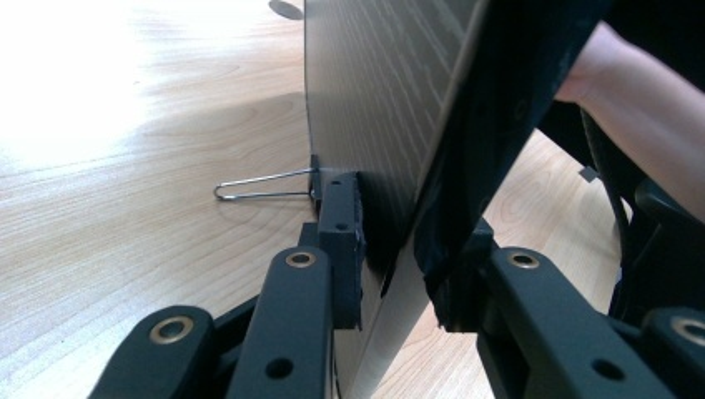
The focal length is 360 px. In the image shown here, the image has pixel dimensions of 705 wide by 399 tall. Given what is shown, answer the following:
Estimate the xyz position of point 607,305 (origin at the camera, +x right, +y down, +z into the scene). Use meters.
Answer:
(0.253, 0.105, 0.351)

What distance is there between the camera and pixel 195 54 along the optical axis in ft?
1.129

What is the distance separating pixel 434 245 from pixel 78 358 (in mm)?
181

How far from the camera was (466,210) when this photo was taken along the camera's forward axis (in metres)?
0.066

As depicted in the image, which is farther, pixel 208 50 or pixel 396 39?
pixel 208 50

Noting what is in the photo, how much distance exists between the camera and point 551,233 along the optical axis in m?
0.391

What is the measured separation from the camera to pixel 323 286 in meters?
0.067

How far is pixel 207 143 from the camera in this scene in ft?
0.910

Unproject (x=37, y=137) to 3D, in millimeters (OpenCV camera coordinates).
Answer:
(-197, -39, 225)

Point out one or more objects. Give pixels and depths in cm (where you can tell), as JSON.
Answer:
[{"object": "wire clip handle", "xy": [261, 183]}, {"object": "board", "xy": [374, 107], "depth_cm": 9.4}]

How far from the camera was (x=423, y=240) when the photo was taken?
72 mm

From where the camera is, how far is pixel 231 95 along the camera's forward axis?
0.326m

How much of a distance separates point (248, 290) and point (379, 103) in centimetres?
16.4

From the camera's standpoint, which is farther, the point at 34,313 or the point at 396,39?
the point at 34,313

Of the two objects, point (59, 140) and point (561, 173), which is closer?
point (59, 140)

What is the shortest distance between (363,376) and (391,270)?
0.194 ft

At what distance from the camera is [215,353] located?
2.49 inches

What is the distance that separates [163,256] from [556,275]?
0.671 ft
